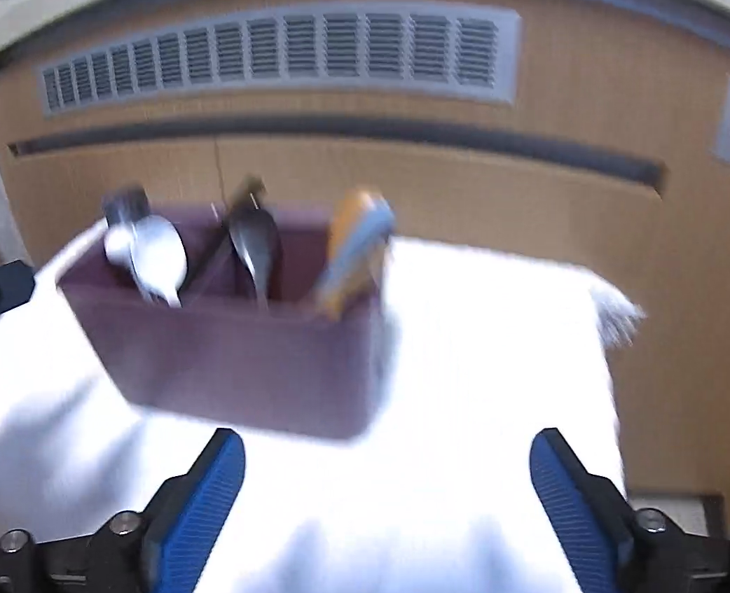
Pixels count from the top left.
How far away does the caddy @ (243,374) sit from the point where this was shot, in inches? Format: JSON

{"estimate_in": 8.3}

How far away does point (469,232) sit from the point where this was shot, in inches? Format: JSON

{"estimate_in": 15.8}

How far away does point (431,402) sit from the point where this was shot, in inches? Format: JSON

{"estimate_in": 10.5}

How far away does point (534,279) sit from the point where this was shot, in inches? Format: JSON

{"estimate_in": 14.5}

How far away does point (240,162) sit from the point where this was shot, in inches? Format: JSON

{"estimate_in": 16.7}

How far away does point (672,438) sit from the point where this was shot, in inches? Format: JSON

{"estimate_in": 19.1}

